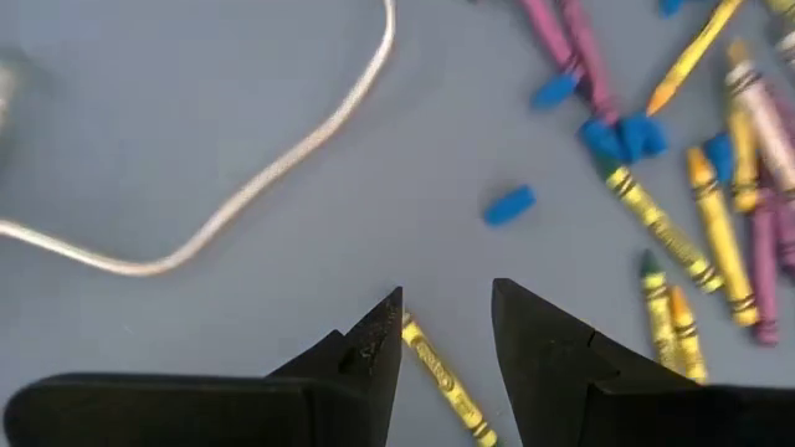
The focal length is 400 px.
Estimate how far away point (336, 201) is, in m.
0.190
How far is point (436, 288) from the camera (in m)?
0.191
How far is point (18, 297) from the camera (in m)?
0.172
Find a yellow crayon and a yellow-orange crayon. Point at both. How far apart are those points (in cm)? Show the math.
Yellow crayon: at (708, 194), depth: about 20.3 cm
Yellow-orange crayon: at (616, 175), depth: about 19.9 cm
Gap across the image: about 5.0 cm
Depth gap = 20.3 - 19.9 = 0.4 cm
Straight-line distance = sqrt(gap across the image^2 + depth gap^2) = sqrt(5.0^2 + 0.4^2) = 5.0 cm
